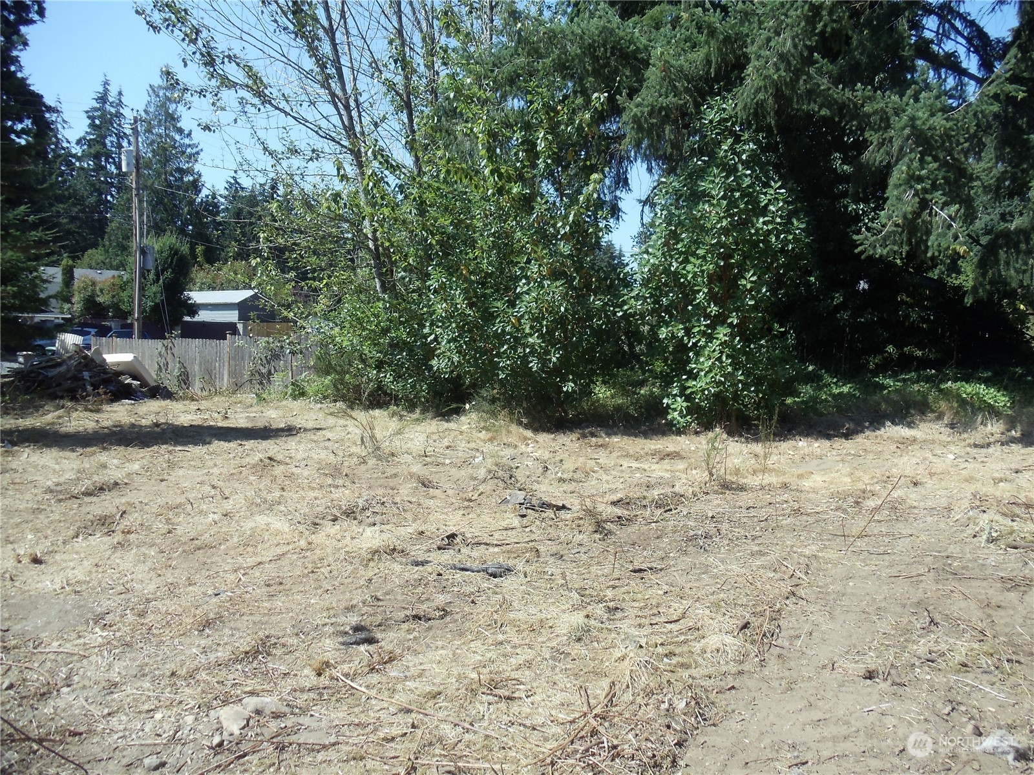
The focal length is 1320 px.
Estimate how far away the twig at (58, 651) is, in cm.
665.4
